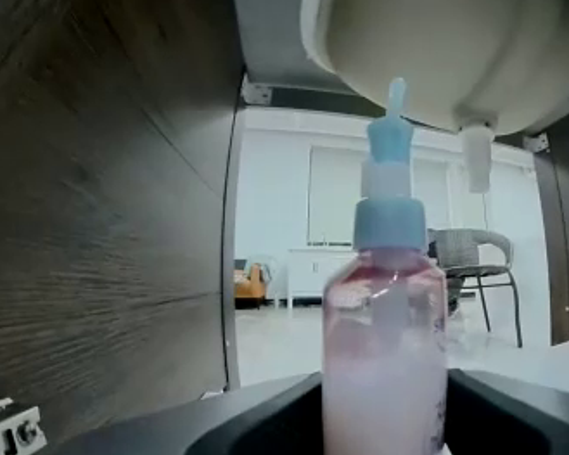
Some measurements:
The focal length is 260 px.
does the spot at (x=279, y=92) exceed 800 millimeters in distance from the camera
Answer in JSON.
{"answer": false}
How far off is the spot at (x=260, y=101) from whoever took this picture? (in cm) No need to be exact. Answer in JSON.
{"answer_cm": 51}
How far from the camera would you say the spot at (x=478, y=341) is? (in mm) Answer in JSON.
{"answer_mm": 1048}
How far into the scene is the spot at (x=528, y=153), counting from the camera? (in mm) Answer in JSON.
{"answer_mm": 482}
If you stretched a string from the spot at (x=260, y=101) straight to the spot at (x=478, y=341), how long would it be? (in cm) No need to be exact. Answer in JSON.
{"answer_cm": 147}
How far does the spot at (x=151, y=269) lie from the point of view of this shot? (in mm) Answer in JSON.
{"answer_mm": 216}
